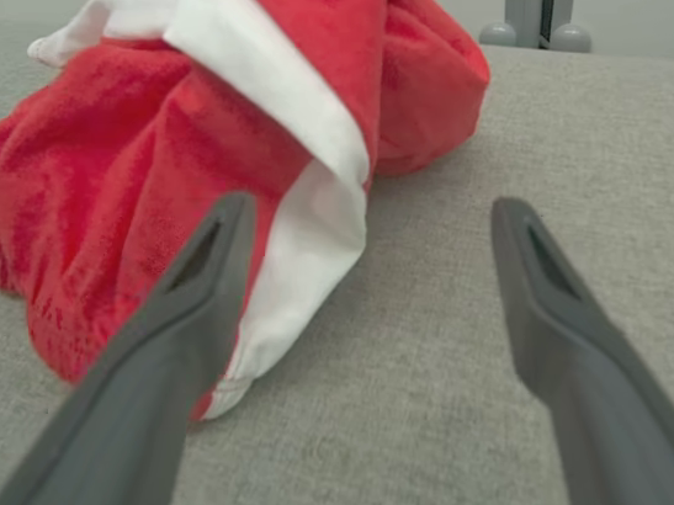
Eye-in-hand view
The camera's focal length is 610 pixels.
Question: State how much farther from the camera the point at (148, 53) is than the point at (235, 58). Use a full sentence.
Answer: Relative to the camera, the point at (148, 53) is deeper than the point at (235, 58) by 0.029 meters.

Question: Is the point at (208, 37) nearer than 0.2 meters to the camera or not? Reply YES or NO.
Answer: YES

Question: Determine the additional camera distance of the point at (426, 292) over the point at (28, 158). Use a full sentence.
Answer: The camera's distance to the point at (426, 292) is greater than its distance to the point at (28, 158) by 0.025 meters.

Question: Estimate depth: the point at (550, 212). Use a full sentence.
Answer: Seen from the camera, the point at (550, 212) lies at a depth of 0.198 meters.

